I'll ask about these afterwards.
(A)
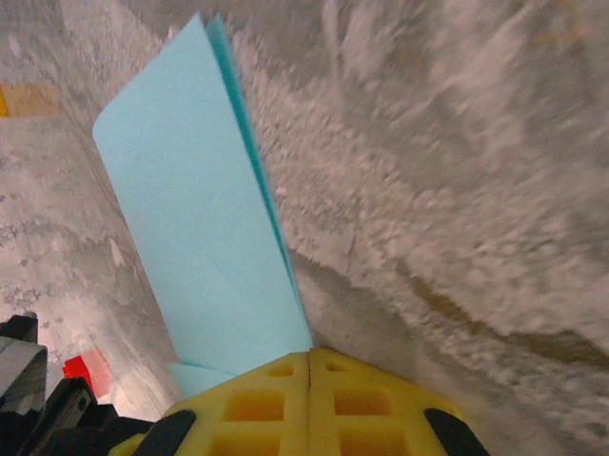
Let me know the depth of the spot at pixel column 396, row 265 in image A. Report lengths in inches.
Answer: Measured from the camera, the spot at pixel column 396, row 265 in image A is 2.7 inches away.
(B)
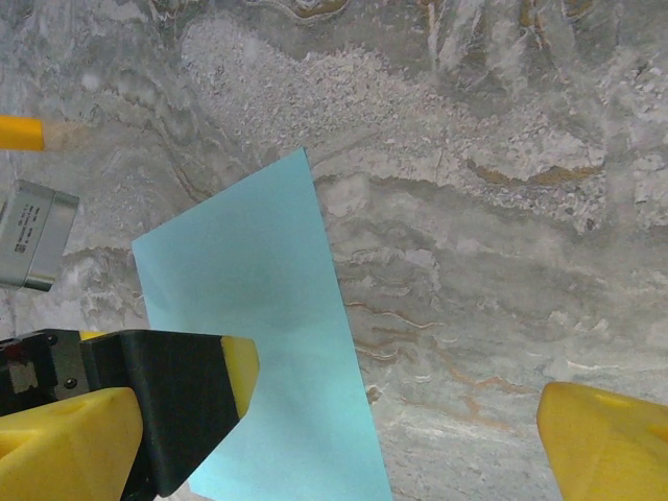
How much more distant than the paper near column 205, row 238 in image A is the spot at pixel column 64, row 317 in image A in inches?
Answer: The depth of the spot at pixel column 64, row 317 in image A exceeds that of the paper near column 205, row 238 in image A by 15.6 inches.
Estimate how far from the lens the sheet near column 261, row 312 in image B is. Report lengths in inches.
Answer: The sheet near column 261, row 312 in image B is at a depth of 8.8 inches.
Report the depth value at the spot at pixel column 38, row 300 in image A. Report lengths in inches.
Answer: From the look of it, the spot at pixel column 38, row 300 in image A is 25.1 inches from the camera.
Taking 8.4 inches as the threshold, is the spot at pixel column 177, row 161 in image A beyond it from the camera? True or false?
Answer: False
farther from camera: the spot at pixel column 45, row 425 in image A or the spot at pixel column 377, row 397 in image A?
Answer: Of the spot at pixel column 45, row 425 in image A and the spot at pixel column 377, row 397 in image A, the more distant from the viewpoint is the spot at pixel column 45, row 425 in image A.
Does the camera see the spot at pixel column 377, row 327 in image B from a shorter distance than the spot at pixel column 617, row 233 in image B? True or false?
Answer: False
